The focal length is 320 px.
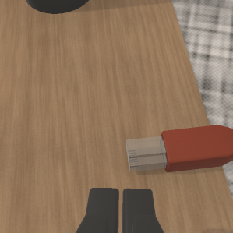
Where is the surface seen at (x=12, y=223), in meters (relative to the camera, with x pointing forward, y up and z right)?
(0.128, -0.042, -0.041)

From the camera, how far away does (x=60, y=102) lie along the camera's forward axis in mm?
155

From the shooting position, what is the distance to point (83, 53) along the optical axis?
17.0 centimetres

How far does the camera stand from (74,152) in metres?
0.142

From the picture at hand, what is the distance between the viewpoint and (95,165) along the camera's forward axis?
0.455ft

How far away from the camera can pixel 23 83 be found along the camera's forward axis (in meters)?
0.161

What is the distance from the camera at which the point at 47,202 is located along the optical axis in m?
0.131

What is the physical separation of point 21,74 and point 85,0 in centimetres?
6.0

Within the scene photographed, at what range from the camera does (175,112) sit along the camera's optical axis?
0.151 m

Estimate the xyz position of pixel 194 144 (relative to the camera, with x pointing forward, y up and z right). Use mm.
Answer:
(129, -11, 31)

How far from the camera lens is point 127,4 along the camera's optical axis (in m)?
0.188
